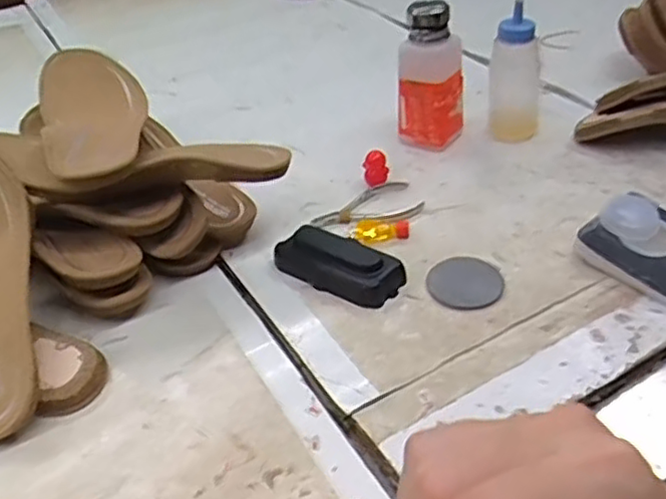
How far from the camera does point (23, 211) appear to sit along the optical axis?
19.83 inches

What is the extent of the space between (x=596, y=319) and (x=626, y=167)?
0.724 ft

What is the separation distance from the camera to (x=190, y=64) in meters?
0.928

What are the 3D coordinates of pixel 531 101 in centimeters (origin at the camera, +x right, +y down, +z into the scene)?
(20.4, -15.2, 68.9)

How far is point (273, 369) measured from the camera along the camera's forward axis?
0.475 metres

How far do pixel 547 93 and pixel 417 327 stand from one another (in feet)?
1.304

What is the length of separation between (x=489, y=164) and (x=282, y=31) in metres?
0.496

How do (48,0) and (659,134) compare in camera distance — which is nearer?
(659,134)

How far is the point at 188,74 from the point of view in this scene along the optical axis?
91.0cm

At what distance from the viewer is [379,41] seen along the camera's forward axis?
0.913 meters

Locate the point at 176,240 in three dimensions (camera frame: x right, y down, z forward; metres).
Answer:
(-0.124, -0.007, 0.540)

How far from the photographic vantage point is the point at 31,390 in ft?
1.455

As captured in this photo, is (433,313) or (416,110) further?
(416,110)

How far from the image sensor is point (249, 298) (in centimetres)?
53.9

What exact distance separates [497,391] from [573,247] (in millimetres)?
157

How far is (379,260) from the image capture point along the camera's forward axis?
528 mm

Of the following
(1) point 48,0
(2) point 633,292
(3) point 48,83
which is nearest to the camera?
(2) point 633,292

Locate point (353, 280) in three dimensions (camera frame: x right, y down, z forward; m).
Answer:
(0.016, 0.024, 0.520)

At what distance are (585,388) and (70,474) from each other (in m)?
0.332

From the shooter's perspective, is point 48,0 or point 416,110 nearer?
point 416,110

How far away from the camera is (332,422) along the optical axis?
0.436 m

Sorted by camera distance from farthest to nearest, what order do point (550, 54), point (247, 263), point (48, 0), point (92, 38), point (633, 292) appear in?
point (48, 0) → point (92, 38) → point (550, 54) → point (247, 263) → point (633, 292)

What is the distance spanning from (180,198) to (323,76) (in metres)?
0.400
